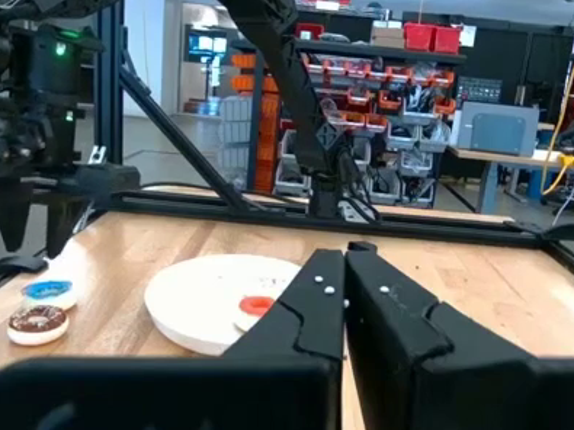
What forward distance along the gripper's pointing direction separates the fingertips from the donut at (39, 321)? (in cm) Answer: Around 25cm forward.
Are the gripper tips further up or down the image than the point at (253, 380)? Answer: The gripper tips are further up in the image.
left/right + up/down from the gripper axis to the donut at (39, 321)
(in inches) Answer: You'd move 10in to the left and 8in down.
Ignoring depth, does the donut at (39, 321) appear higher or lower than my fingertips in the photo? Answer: In the photo, the donut at (39, 321) appears lower than the fingertips.
